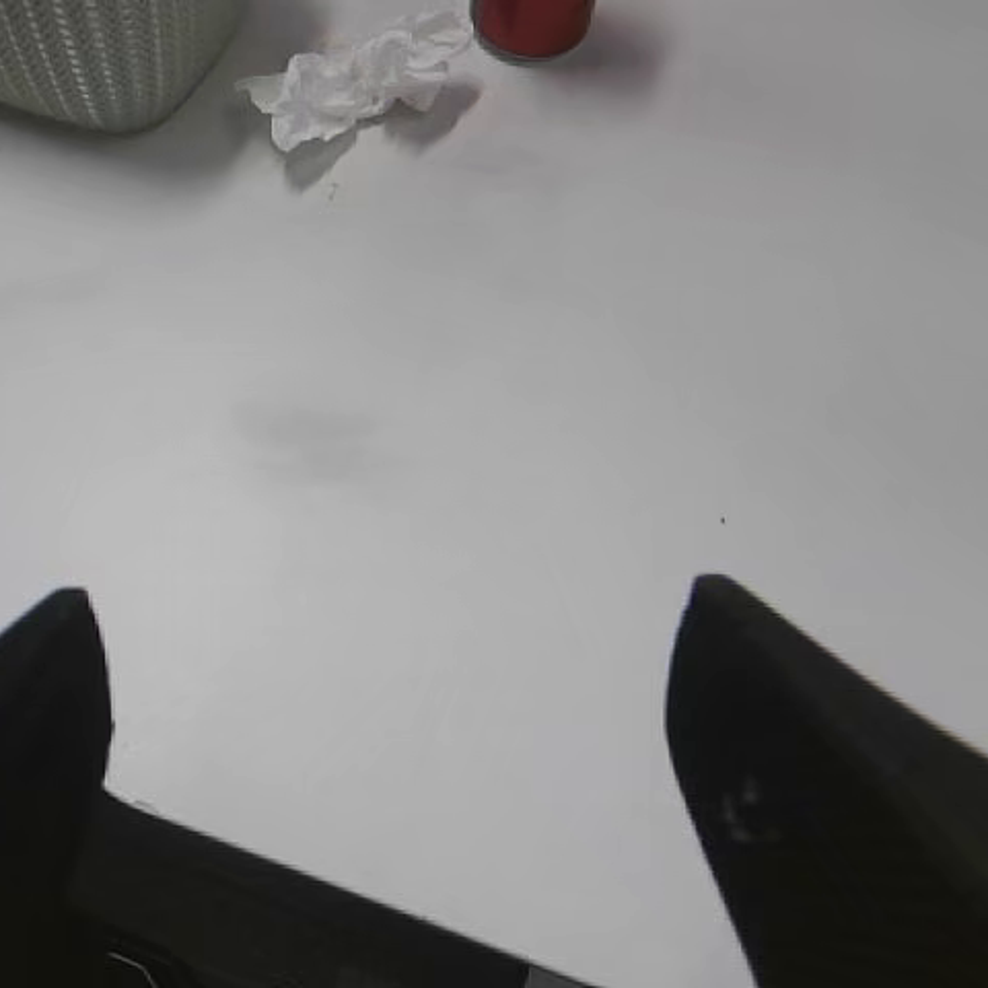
distance from camera to the basket near (54, 50), in inches?
Roughly 14.7 inches.
From the jaws, how far left or right is the basket near (54, 50), in inches?
Just about 4.7 inches left.
